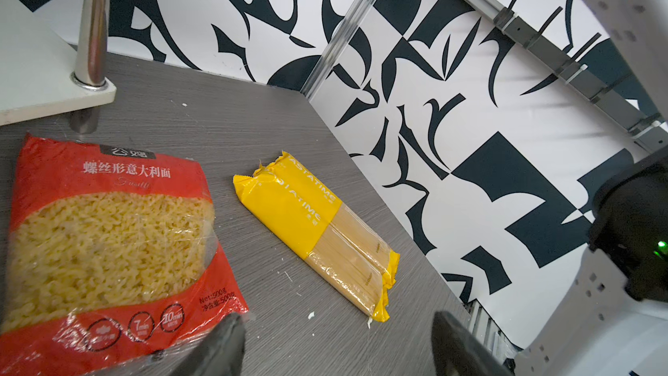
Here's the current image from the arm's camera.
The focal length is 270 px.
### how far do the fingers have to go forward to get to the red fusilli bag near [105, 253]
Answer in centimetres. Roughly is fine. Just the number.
12

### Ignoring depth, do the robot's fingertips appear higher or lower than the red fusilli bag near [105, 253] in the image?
lower

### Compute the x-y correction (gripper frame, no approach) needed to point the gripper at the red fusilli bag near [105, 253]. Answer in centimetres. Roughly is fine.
left: 20, then down: 7

